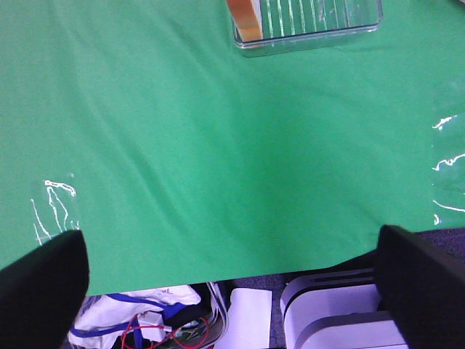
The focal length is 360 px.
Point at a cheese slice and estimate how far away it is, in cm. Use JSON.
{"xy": [245, 12], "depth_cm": 30.2}
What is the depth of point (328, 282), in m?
0.797
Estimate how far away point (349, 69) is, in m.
0.367
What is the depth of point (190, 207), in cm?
36.7
